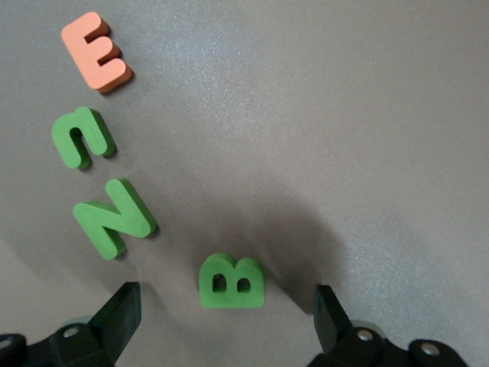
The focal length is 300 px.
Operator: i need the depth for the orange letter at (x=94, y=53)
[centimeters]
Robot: 13.5 centimeters.
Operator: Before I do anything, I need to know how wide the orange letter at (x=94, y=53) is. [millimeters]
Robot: About 20 millimeters across.
